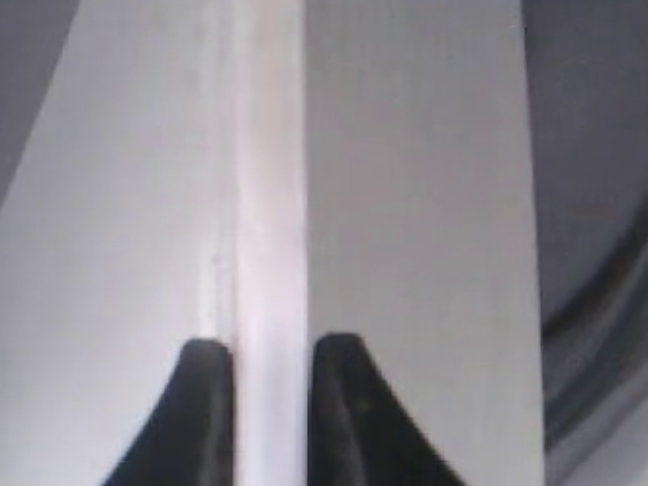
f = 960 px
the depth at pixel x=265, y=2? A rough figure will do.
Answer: It's about 11 centimeters away.
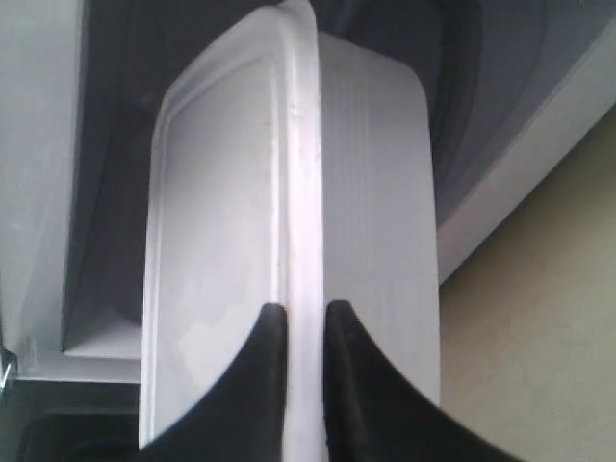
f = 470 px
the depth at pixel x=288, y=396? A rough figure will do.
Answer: It's about 10 centimeters away.
